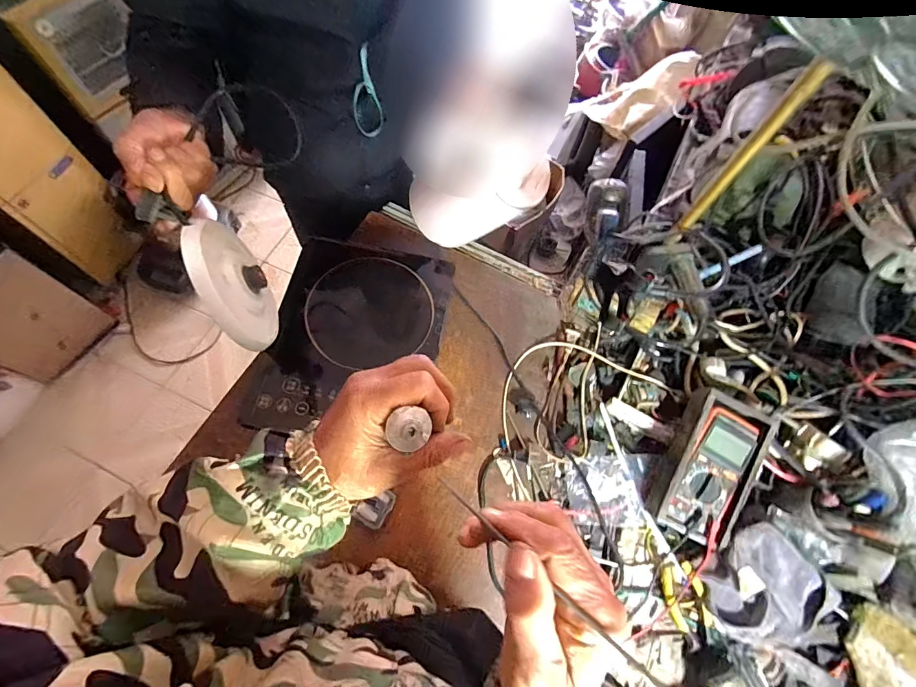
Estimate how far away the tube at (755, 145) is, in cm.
44.4
